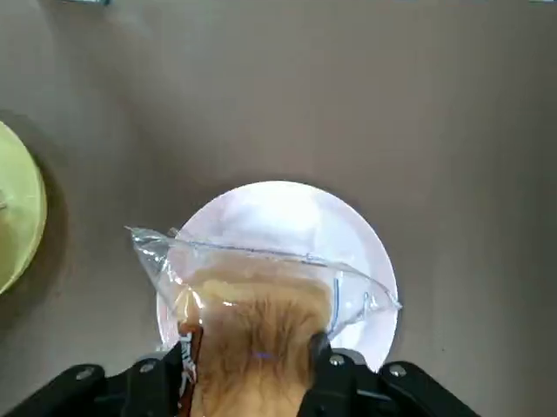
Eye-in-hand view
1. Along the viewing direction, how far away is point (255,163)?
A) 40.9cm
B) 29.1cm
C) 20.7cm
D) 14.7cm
B
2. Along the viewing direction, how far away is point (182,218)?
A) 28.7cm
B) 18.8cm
A
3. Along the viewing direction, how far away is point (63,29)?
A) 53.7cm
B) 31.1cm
B
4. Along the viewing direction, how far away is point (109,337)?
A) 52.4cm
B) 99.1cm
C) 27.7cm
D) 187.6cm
C
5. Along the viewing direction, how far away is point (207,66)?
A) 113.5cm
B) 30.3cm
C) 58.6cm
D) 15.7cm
B
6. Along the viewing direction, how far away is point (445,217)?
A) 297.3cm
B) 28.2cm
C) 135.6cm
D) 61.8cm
B
